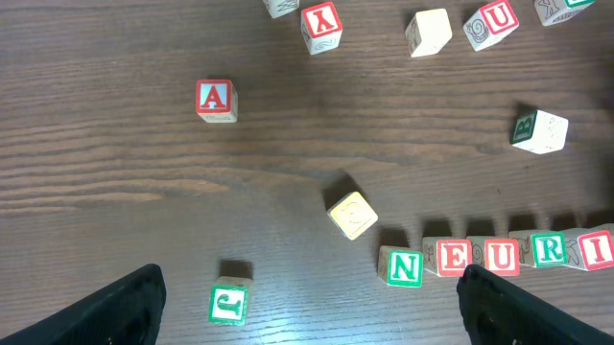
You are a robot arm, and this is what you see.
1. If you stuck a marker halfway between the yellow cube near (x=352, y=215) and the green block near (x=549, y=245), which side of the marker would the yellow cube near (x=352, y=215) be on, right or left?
left
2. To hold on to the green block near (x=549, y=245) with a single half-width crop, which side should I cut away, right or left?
left
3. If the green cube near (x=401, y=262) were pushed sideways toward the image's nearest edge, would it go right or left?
right
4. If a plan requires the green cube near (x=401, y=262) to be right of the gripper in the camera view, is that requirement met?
yes
